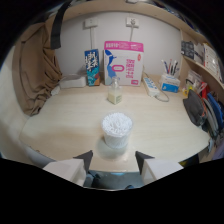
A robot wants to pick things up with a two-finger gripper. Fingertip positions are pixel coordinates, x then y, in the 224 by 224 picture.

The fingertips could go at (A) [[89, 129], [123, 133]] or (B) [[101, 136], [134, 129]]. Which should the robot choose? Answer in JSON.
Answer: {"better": "B", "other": "finger_hits_object"}

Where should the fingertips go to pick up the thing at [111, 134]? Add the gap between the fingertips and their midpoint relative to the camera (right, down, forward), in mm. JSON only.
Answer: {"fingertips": [[100, 129], [134, 130]], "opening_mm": 90, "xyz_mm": [14, 46, 227]}

